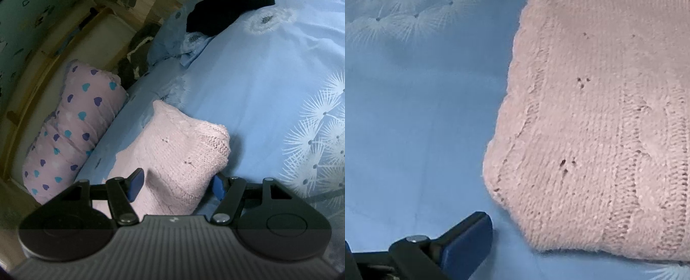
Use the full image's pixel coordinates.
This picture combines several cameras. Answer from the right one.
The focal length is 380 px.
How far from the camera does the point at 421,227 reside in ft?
0.586

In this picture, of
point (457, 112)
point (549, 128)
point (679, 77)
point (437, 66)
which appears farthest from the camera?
point (437, 66)

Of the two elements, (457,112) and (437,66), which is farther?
(437,66)

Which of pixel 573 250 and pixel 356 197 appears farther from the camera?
pixel 356 197

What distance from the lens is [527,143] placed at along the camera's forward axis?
171 millimetres

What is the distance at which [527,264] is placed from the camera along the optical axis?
0.165m

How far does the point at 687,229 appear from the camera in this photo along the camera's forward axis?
5.69 inches

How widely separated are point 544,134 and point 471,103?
0.068 m

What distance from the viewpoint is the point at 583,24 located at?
231 millimetres

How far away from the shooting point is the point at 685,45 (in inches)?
8.93

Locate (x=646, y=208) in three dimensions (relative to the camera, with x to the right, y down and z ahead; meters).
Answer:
(0.052, 0.029, 0.148)

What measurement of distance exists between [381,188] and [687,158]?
15.5cm

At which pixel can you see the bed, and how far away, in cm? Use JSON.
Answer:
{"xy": [370, 95], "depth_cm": 23.5}

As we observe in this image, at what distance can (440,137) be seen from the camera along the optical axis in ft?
0.693

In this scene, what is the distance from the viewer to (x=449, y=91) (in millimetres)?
232

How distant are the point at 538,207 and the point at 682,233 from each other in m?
0.061

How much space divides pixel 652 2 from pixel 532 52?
0.428 ft

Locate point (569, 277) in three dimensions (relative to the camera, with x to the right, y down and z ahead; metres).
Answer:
(0.021, 0.061, 0.159)
